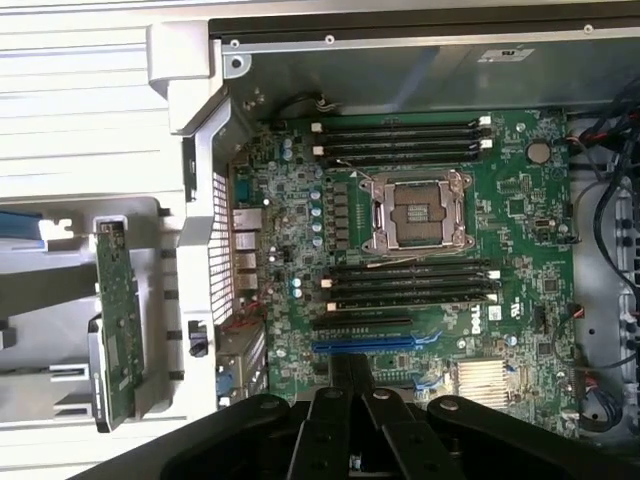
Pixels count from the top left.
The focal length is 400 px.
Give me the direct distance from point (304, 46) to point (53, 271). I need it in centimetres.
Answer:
Approx. 26.5 cm
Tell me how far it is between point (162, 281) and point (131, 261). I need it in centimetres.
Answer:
Approx. 3.4 cm
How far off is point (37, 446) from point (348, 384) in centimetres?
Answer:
Approx. 40.7 cm
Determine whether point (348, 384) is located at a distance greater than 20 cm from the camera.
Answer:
Nope
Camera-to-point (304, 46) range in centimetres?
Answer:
Approx. 20.6 cm
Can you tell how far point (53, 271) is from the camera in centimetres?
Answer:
Approx. 31.4 cm
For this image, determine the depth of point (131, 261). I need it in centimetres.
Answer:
Approx. 37.0 cm
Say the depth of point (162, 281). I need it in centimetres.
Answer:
Approx. 37.8 cm
